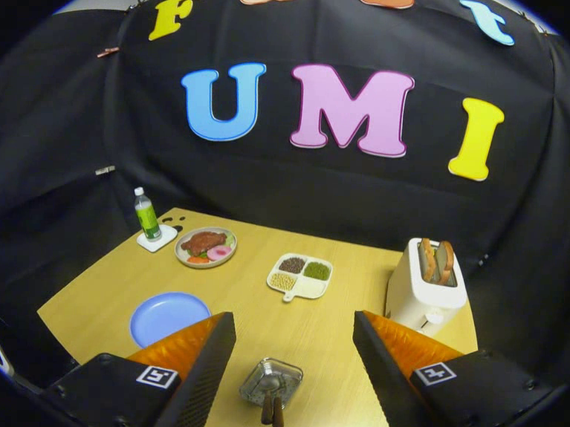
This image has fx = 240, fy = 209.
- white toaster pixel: (425, 289)
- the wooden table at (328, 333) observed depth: 45.8 cm.
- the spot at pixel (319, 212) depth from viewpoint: 82.2 cm.
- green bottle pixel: (147, 214)
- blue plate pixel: (167, 315)
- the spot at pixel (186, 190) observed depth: 99.0 cm.
